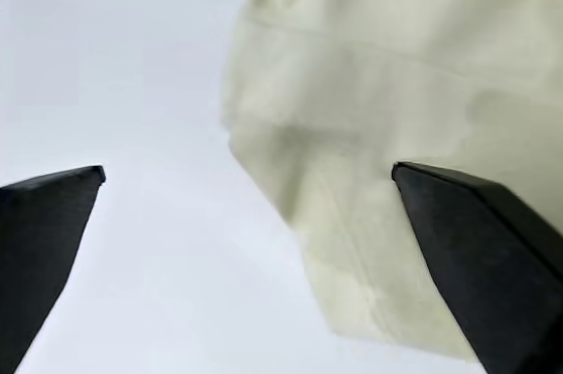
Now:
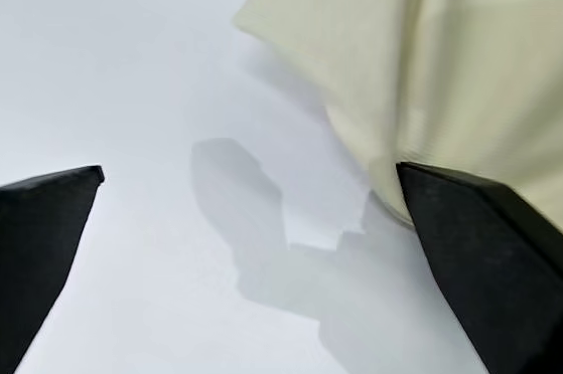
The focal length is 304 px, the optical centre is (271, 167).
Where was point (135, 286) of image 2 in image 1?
[138, 169]
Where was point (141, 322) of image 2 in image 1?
[146, 192]
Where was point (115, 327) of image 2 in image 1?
[132, 202]
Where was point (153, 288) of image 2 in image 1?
[149, 166]
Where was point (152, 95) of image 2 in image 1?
[123, 24]
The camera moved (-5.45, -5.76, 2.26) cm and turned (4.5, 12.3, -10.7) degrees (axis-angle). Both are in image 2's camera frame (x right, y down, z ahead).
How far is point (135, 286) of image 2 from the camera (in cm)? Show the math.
Same point in image 1: (138, 169)
Lens distortion: small
With the camera's turn undone = (138, 169) rotated by (-4.5, -12.3, 10.7) degrees = (51, 160)
Shift in y = 160 - 286 = -126 px
Pixels from centre = 160 - 167 = -7 px
Depth = (focal length · move down - pixels from centre · move ahead) / shift = (304 · (-5.76) - (-7) · 2.26) / (-126) = (-1751.04 - (-15.82)) / (-126) = -1735.22 / (-126) = 13.8 cm
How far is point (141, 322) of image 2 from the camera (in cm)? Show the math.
Same point in image 1: (146, 192)
Lens distortion: small
With the camera's turn undone = (146, 192) rotated by (-4.5, -12.3, 10.7) degrees = (55, 187)
Shift in y = 187 - 322 = -135 px
Pixels from centre = 187 - 167 = 20 px
Depth = (focal length · move down - pixels from centre · move ahead) / shift = (304 · (-5.76) - 20 · 2.26) / (-135) = (-1751.04 - 45.2) / (-135) = -1796.24 / (-135) = 13.3 cm
